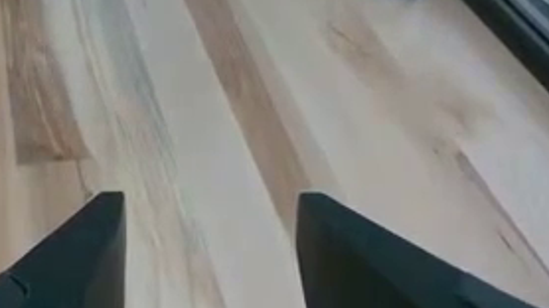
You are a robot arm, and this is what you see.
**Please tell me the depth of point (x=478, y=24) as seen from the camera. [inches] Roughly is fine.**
I'd say 20 in.

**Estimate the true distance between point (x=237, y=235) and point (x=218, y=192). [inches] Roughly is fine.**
About 1 in apart.

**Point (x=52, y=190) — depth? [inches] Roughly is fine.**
Looks like 13 in.

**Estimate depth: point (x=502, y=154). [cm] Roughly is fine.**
Estimated at 42 cm.

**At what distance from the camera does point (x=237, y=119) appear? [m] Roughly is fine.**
Roughly 0.39 m from the viewpoint.

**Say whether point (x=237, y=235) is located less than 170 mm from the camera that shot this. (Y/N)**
N

